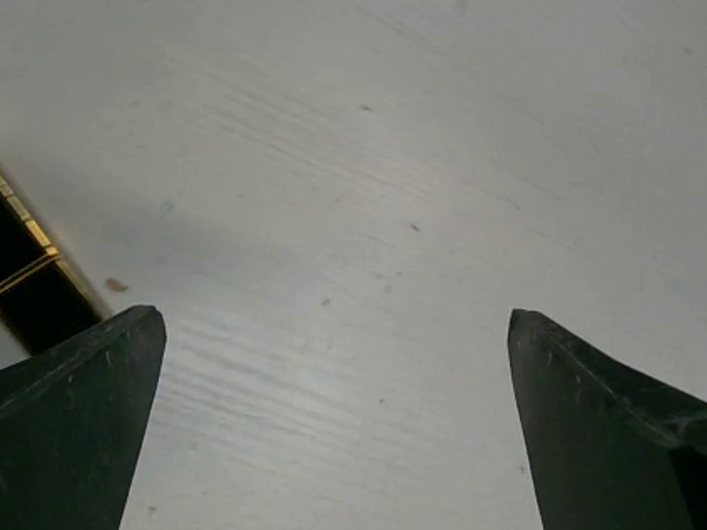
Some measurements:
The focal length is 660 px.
Input: Seen from the camera, which is farther off, the surface at <82, 504> or the surface at <422, 415>?
Output: The surface at <422, 415>.
Input: Which is the more faraway one, the surface at <37, 244> or the surface at <156, 208>?
Output: The surface at <156, 208>.
Input: Would the surface at <537, 259> be farther from the viewpoint than the surface at <360, 64>? True or false?
Output: True.
Input: Let me check the distance from the surface at <360, 64> to the surface at <704, 270>.
Output: About 19.7 cm.
Input: I'd like the distance from the camera to the surface at <704, 270>.
Output: About 30.7 cm.
Input: Now find how far the surface at <156, 208> is from the surface at <537, 259>.
Output: About 15.1 cm.
